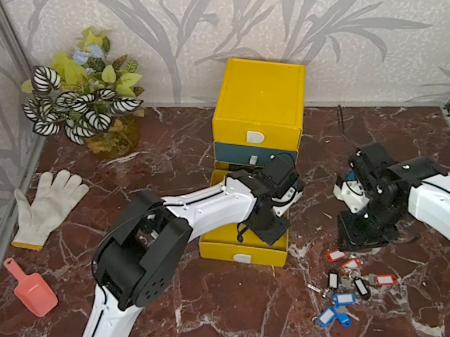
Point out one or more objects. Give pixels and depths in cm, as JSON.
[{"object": "white work glove", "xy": [57, 195], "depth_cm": 103.8}, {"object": "red plastic scoop", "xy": [32, 289], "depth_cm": 88.9}, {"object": "artificial potted plant", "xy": [90, 95], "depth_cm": 88.0}]
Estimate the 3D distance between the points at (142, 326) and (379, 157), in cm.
55.7
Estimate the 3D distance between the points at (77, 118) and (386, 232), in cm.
63.9
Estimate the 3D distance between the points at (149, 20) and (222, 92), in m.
0.287
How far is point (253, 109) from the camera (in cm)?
91.5
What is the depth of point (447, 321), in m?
0.857
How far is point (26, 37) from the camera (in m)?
1.087
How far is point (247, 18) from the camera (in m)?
1.065
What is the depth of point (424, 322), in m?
0.849
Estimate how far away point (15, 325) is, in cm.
85.0
